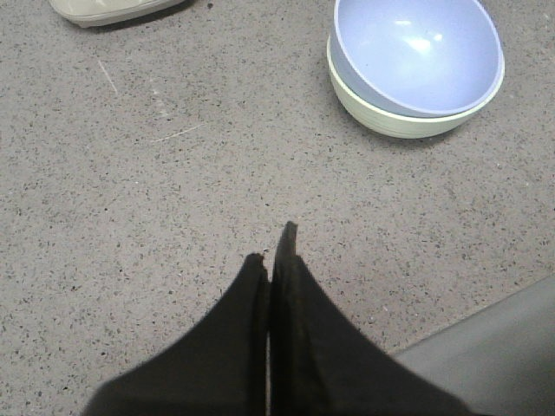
Q1. From this vantage point, how far off is the surface at (425,189) in cm? A rough figure will do.
A1. 33

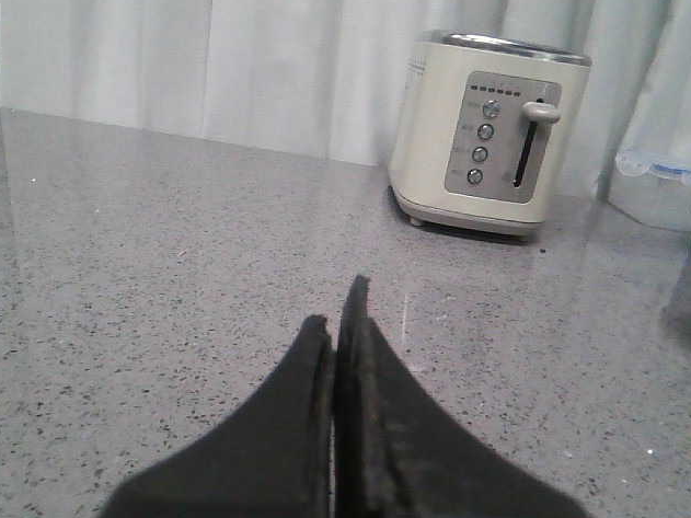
Q2. From this vantage point, how far off is the surface at (539,256) in cm? A rough figure will do.
A2. 51

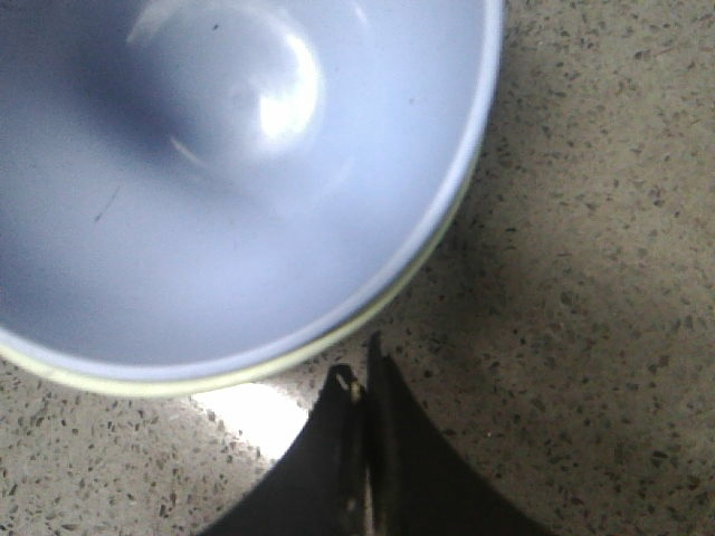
Q3. From this vantage point, how far off is the surface at (435,393) in cm? A rough figure will do.
A3. 16

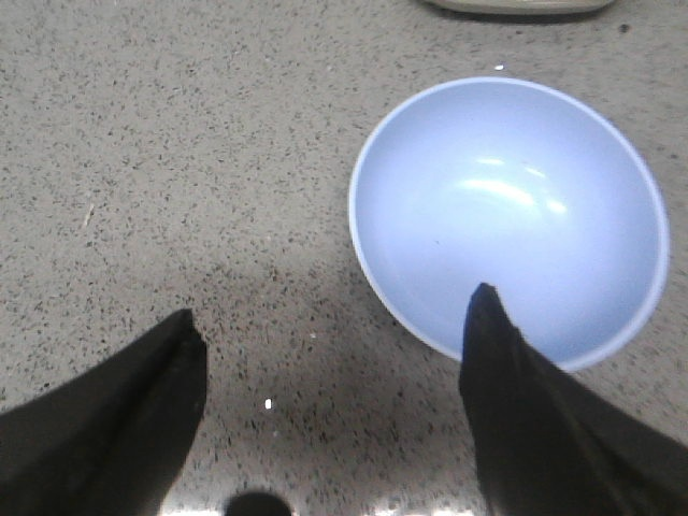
Q4. From this vantage point, how far off is the surface at (13,436) in cm? A rough figure will do.
A4. 7

